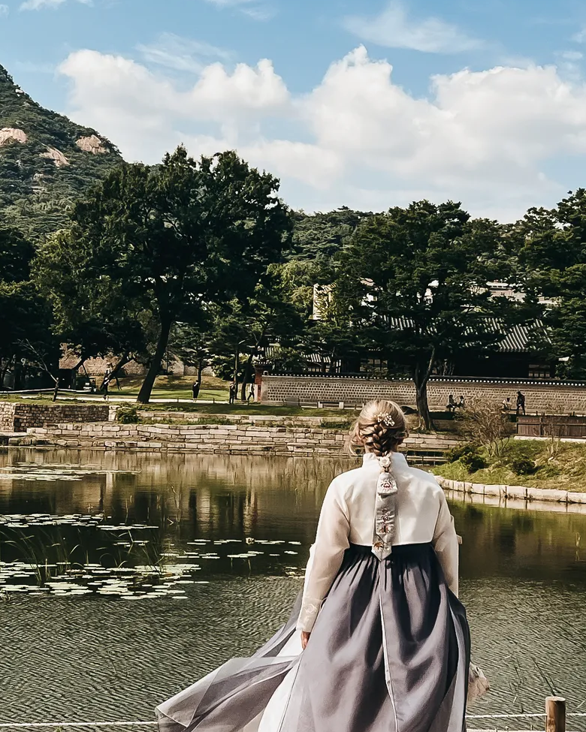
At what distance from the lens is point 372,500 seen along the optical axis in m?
4.20

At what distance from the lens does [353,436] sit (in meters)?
4.37

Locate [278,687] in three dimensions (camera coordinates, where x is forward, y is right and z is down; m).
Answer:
(4.31, -0.06, 1.36)

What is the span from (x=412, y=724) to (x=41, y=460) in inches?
1116

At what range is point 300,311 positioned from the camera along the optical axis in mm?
49424

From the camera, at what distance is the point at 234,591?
11412 millimetres

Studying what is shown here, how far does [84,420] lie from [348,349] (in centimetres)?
1143

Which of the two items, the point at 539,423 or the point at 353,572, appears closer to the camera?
the point at 353,572

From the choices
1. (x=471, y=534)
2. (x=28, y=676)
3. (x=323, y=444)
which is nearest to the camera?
(x=28, y=676)

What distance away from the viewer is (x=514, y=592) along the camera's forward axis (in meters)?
11.6

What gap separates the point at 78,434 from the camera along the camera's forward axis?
127 feet

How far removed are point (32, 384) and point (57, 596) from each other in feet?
168

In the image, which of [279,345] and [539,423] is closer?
[539,423]

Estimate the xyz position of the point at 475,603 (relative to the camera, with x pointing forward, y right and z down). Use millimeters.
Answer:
(10903, 1960, 2543)

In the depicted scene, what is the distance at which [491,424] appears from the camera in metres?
28.0

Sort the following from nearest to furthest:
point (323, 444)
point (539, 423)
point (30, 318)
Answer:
point (539, 423)
point (323, 444)
point (30, 318)

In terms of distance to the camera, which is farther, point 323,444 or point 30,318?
point 30,318

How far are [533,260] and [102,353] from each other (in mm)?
27094

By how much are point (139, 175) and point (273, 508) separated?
30170mm

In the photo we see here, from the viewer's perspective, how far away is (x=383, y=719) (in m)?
3.92

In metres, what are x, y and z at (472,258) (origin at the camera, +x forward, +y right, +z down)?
(41.52, 7.30, -4.38)

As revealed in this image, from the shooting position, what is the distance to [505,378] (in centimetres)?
4952

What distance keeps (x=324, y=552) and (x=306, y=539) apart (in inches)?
454
